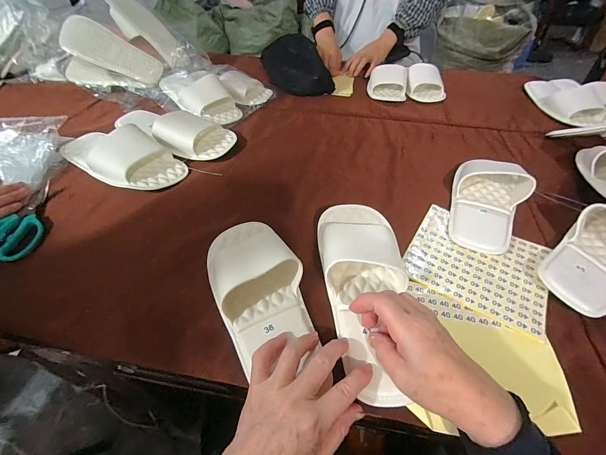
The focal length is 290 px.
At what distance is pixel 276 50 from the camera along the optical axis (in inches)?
30.15

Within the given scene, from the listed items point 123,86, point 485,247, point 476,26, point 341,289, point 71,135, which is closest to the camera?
point 341,289

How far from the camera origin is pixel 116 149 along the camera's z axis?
18.27 inches

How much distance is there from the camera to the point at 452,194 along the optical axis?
47.7cm

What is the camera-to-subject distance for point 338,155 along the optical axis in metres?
0.569

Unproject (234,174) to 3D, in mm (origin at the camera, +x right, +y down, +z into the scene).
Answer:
(-121, -93, 507)

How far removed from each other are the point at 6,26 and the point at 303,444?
1093 mm

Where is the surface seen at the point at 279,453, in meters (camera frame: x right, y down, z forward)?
(-0.018, 0.174, 0.221)

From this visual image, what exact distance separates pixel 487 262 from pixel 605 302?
125 millimetres

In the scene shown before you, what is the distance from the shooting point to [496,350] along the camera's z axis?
0.309 m

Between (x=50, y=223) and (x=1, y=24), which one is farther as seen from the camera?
(x=1, y=24)

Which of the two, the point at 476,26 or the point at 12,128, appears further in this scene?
the point at 476,26

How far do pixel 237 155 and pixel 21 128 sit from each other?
404 millimetres

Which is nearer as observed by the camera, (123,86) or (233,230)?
(233,230)

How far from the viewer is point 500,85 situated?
0.804 metres

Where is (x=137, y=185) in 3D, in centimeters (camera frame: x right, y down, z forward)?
(-27.2, -6.9, 47.0)

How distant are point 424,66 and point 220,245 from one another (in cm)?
74.3

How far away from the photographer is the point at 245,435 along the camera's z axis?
0.788 ft

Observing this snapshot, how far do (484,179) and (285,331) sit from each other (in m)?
0.433

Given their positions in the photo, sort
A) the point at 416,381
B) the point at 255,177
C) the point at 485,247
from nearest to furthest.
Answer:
the point at 416,381 → the point at 485,247 → the point at 255,177

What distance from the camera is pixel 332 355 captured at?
263 millimetres

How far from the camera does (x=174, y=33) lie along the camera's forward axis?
0.787m

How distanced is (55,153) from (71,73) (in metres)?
0.352
